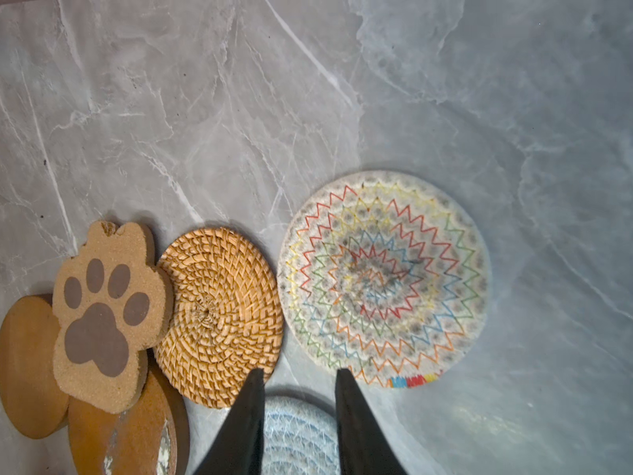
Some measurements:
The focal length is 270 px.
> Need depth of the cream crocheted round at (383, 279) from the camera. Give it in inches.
approximately 5.6 in
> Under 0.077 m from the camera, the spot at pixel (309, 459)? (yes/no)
no
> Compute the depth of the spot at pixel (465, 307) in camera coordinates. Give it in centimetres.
approximately 13.2 cm
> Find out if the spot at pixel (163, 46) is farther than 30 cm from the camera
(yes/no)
no
